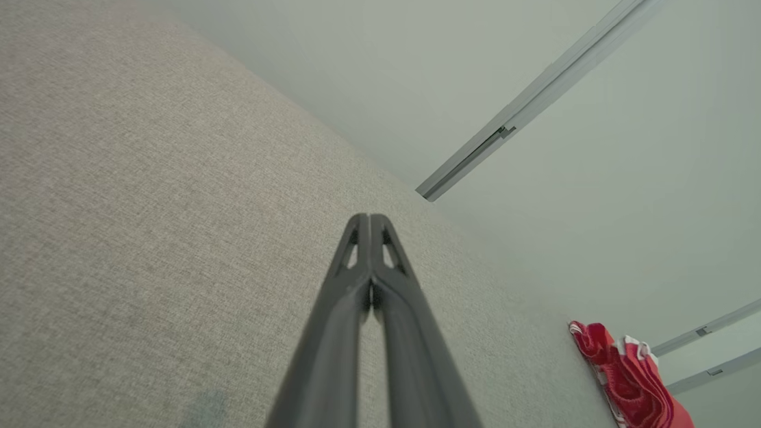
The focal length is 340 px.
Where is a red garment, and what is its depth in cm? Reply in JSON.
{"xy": [649, 411], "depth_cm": 38.9}
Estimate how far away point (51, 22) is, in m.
0.249
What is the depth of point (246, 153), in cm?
28.5
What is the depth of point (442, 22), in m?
0.603
